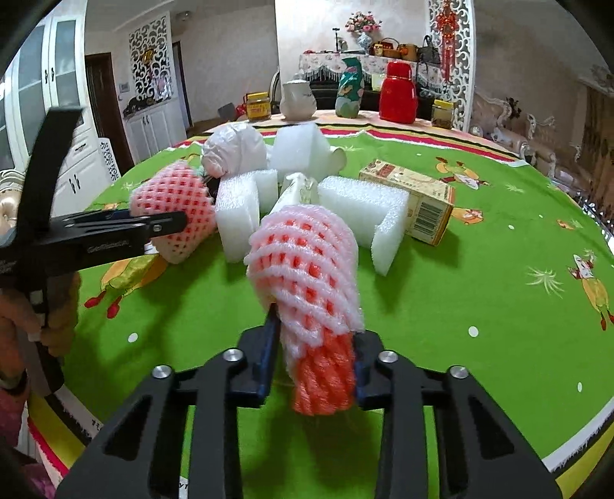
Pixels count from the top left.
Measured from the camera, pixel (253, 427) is 11cm away.
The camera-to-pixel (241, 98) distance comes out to 321cm.
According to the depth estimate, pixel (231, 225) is 20cm from the camera.
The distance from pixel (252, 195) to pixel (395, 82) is 76cm.
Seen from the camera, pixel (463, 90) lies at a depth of 152cm.
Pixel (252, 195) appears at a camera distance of 20cm.
